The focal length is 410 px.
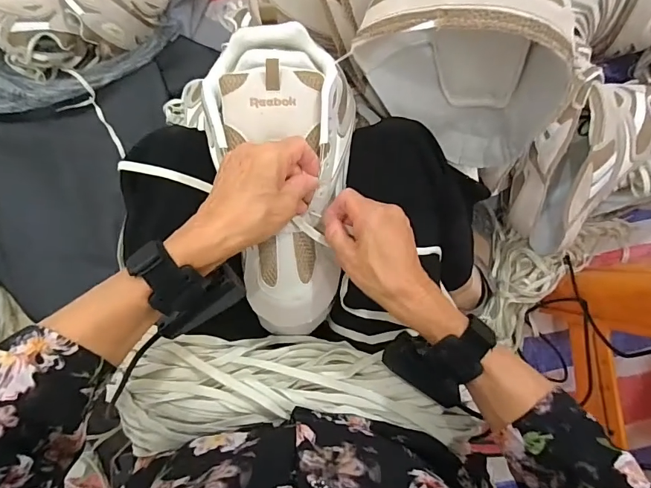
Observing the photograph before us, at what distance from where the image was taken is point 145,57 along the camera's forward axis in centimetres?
72.3

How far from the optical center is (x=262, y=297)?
0.381 metres

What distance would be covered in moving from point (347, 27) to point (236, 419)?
1.236 ft

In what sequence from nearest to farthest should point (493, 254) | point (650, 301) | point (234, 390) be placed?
point (234, 390)
point (650, 301)
point (493, 254)

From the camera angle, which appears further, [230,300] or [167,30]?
[167,30]

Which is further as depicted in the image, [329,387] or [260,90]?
[329,387]

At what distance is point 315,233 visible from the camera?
0.375 metres

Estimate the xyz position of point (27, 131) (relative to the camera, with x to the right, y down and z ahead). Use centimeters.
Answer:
(-47.9, -18.2, 66.7)

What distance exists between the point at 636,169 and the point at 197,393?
64.3cm

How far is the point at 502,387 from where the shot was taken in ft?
0.981

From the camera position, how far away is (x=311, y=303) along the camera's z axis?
1.245 ft

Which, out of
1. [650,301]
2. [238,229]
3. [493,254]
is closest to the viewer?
[238,229]

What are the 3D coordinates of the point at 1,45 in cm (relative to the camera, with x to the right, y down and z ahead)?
(-51.0, -31.2, 65.1)

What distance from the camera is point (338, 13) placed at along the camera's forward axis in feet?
1.258

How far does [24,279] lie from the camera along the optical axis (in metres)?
0.696

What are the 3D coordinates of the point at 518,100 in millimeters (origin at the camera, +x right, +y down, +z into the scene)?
(195, -146, 418)

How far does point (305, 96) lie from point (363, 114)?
16.1cm

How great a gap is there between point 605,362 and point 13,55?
1.001m

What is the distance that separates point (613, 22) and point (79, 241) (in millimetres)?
950

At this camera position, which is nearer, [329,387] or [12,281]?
[329,387]

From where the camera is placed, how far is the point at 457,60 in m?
0.415

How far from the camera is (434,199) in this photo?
1.452 ft

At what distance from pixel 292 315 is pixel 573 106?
49.6 cm
